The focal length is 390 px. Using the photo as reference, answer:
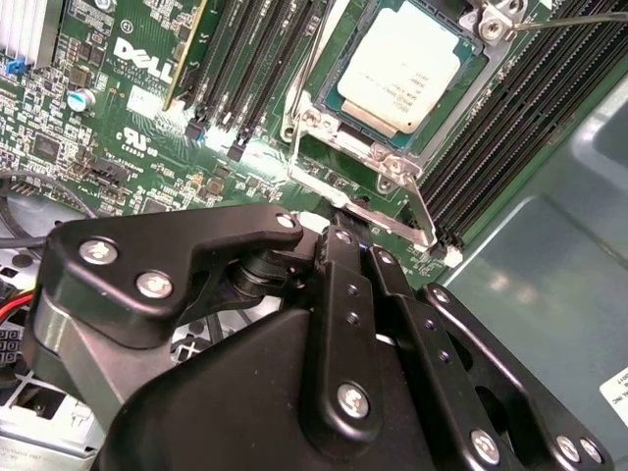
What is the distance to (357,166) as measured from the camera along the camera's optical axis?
19.7cm

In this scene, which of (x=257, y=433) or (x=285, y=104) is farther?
(x=285, y=104)

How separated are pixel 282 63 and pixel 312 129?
3.1cm

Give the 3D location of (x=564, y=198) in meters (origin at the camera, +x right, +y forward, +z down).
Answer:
(0.116, 0.177, -0.016)

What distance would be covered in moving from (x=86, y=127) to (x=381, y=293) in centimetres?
16.4

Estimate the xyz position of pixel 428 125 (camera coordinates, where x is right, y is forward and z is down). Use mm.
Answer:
(55, 184, -52)

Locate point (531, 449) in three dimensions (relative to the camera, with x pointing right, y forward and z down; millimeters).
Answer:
(47, 83, 47)

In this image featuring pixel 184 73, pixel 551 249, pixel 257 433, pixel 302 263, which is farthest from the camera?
pixel 551 249

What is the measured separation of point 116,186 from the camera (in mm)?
202

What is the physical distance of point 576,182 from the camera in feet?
0.57

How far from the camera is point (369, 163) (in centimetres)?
19.0

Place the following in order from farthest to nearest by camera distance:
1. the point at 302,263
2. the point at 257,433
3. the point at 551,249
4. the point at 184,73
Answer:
the point at 551,249, the point at 184,73, the point at 302,263, the point at 257,433

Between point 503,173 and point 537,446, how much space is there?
14.6cm

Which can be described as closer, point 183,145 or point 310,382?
point 310,382

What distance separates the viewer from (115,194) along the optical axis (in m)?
0.20

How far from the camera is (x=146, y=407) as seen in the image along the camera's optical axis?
0.05 meters

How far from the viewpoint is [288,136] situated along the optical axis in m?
0.19

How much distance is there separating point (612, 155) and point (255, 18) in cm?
16.5

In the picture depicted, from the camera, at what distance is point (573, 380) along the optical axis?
139 mm

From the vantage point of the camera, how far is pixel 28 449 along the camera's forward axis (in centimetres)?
18.6

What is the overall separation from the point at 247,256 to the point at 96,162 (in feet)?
0.42

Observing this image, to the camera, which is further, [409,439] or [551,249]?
[551,249]
